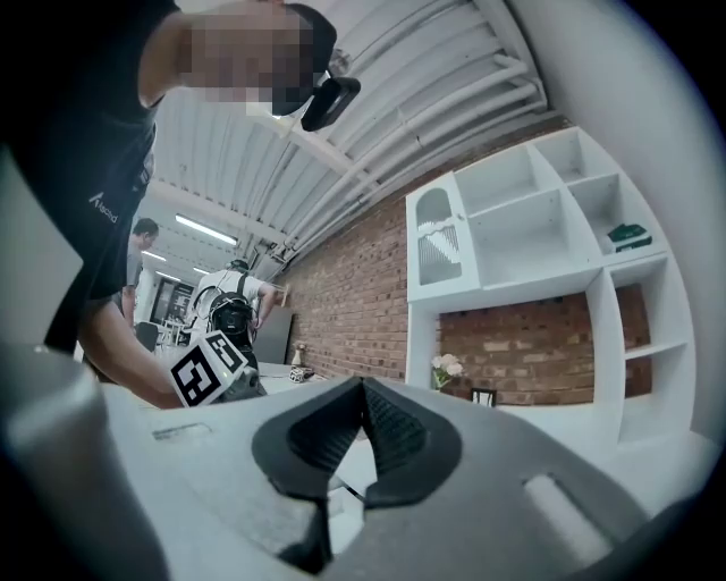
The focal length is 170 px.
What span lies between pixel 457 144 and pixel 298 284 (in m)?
2.797

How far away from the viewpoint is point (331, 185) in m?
2.031

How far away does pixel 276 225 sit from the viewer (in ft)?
9.406

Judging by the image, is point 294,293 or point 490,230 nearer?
point 490,230

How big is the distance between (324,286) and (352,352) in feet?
3.189

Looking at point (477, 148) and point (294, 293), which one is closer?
point (477, 148)

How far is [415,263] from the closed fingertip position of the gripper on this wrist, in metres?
0.715

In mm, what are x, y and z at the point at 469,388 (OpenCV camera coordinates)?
(506, 489, 682)

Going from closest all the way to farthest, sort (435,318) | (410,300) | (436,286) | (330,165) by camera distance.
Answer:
(436,286) < (410,300) < (435,318) < (330,165)

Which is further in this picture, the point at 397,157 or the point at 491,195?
the point at 397,157

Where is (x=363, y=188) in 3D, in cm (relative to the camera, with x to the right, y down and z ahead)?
(-1.1, -101.6, 161.1)

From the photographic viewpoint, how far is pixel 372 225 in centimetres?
173.2

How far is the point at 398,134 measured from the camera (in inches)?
41.57

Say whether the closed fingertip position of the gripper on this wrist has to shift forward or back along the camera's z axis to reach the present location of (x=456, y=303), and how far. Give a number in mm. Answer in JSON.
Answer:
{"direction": "forward", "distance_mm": 585}

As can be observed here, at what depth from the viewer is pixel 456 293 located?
58.4 centimetres

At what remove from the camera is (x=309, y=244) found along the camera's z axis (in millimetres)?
2712

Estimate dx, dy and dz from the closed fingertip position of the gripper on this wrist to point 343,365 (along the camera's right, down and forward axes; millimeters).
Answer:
(-180, 629, 1301)

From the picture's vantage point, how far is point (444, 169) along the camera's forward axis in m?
1.231

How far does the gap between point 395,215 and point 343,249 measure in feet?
2.581

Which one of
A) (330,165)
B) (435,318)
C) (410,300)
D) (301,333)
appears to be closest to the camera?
(410,300)

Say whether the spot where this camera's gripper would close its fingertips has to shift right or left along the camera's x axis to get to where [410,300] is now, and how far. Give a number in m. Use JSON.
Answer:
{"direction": "right", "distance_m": 0.204}

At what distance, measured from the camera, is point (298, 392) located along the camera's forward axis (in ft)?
0.283

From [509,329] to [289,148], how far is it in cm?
250.7

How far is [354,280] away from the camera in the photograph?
166.1cm

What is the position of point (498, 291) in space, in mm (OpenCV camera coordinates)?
(468, 11, 508)

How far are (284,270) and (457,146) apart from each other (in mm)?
3877

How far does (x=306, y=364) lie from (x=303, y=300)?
0.968 m
